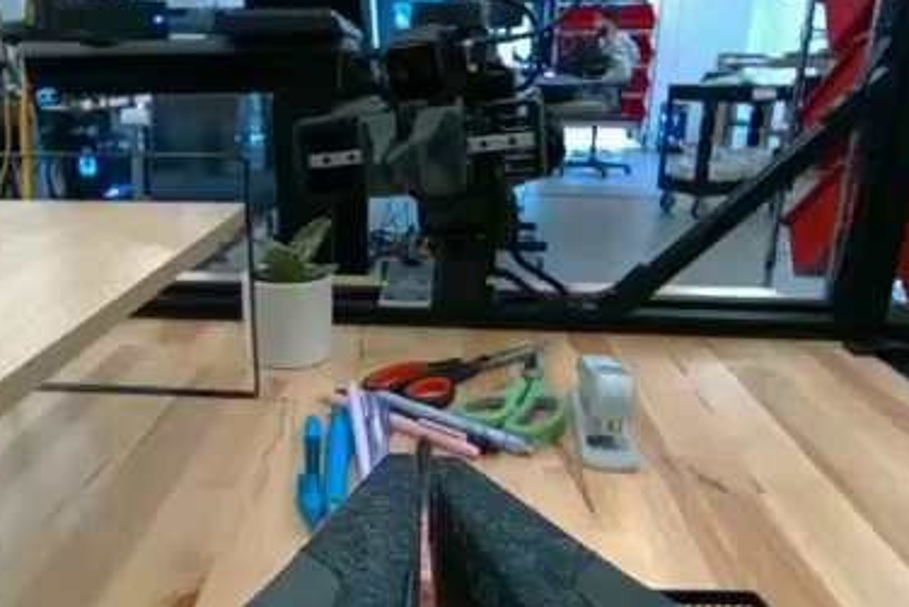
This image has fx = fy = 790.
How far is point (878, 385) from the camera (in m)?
0.62
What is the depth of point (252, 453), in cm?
51.5
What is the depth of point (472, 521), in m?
0.08
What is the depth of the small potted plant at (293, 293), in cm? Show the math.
Actual span: about 10.8 cm
Edge pixels: (293, 238), (293, 366)
Span in the image = 366 - 238 = 128 px
Distance from the camera = focal length * actual span / span in the image = 790 * 10.8 / 128 = 66.7 cm
